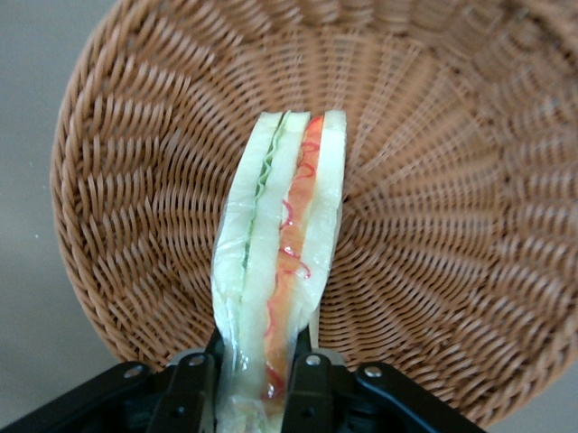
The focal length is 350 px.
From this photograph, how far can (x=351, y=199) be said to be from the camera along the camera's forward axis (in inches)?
8.67

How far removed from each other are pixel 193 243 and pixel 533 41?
0.702ft

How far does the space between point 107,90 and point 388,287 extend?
20.0cm

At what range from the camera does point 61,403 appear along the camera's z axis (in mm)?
96

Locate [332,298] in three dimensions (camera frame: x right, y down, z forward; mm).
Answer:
(28, 52, 238)

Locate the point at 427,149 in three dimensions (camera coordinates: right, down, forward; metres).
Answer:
(0.081, -0.043, 0.207)

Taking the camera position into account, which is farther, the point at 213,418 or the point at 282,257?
the point at 282,257

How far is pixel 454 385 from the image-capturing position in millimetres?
212

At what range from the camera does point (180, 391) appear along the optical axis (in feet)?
0.322

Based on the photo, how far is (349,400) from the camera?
0.106 m

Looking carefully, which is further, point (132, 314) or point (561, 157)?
point (132, 314)

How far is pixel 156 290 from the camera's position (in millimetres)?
232

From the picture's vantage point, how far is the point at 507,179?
20.4cm

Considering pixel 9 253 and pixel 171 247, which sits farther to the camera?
pixel 9 253

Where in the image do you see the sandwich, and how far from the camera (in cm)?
[282, 262], 14.2 cm

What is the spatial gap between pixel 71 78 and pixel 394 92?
0.170 meters

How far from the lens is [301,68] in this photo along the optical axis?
8.03 inches

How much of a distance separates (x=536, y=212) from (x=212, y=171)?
0.623 ft
